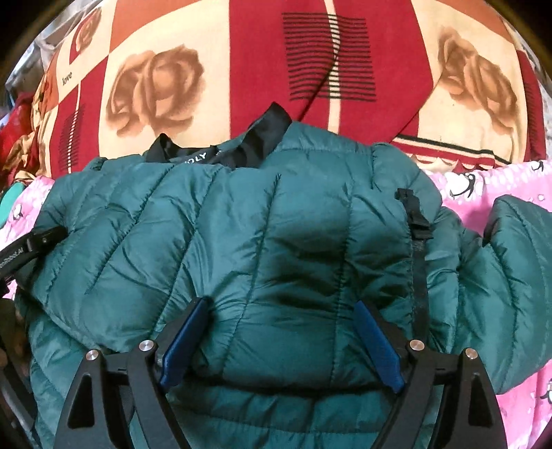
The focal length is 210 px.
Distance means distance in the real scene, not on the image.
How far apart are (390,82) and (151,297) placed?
12.25 inches

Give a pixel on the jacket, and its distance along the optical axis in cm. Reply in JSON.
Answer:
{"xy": [242, 225], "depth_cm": 12.2}

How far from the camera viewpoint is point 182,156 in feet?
0.66

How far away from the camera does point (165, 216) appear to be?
0.12 m

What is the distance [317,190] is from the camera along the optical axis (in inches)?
5.39

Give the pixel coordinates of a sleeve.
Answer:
[511,249]

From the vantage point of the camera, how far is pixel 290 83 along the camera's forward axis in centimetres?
19.1

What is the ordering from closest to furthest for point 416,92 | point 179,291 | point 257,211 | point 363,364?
1. point 363,364
2. point 179,291
3. point 257,211
4. point 416,92

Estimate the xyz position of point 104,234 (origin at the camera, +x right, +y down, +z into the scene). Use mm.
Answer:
(-119, -7, 110)

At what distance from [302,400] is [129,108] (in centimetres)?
39.3

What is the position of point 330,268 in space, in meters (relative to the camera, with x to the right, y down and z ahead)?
(0.028, 0.013, 0.110)

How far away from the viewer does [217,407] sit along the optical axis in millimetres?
74

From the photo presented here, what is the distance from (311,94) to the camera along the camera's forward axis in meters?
0.19

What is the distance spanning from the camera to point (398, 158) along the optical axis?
15.7cm

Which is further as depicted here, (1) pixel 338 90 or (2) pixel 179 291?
(1) pixel 338 90

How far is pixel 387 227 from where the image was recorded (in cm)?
11.6

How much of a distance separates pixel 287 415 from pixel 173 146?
262mm

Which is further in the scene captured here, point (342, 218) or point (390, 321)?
point (342, 218)

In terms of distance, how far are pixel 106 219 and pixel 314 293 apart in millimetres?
150
